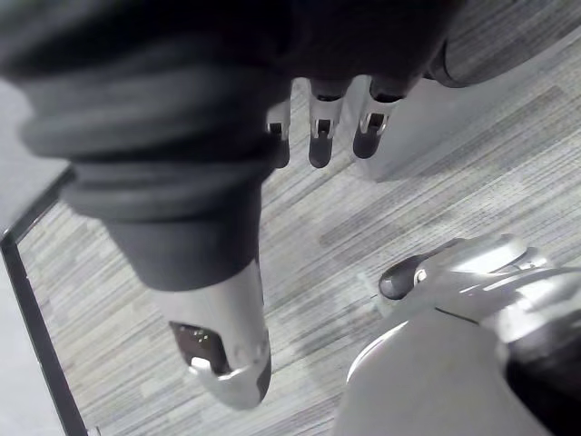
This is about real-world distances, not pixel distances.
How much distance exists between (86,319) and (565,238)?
1.254m

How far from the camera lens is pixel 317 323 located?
63.8 cm

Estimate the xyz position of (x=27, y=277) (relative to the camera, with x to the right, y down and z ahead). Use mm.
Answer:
(-945, 189, 999)

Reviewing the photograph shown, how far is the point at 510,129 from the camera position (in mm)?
544

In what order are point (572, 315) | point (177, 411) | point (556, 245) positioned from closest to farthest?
point (572, 315) < point (556, 245) < point (177, 411)

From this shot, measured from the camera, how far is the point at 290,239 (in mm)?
679

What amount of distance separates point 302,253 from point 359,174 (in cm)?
22.7

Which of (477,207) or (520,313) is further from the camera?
(477,207)

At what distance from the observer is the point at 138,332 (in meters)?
0.812

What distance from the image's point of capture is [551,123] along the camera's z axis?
1.715ft

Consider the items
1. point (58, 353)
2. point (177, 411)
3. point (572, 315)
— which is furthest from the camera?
point (58, 353)

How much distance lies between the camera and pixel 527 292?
14.3 centimetres

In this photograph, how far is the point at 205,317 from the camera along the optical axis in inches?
2.21

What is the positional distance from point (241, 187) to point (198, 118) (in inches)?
0.52

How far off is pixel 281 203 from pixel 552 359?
599 millimetres

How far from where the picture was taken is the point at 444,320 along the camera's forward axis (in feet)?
0.519

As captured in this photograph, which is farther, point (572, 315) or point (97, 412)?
point (97, 412)

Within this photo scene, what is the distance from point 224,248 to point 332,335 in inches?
24.97

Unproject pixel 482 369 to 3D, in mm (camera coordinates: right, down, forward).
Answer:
(86, 62, 117)

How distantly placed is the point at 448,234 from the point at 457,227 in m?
0.022

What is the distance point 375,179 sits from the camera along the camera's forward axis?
0.619m

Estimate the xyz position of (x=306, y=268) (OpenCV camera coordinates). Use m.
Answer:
(0.055, 0.100, 0.657)

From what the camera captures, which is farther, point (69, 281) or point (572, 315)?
point (69, 281)
